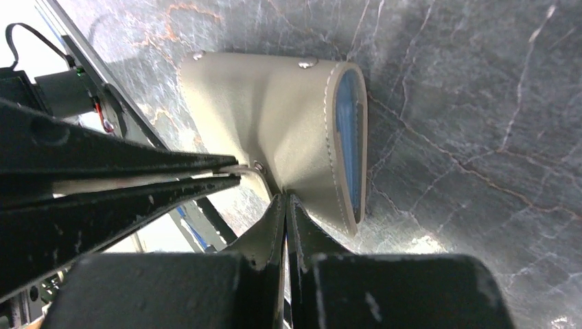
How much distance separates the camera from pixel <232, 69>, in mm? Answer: 128 mm
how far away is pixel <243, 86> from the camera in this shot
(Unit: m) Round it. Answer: 0.13 m
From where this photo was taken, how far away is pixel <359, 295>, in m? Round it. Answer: 0.03 m
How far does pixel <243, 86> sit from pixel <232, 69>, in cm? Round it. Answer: 1 cm
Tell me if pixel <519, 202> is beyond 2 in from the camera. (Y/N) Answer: Y
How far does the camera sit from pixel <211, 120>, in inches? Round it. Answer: 6 in
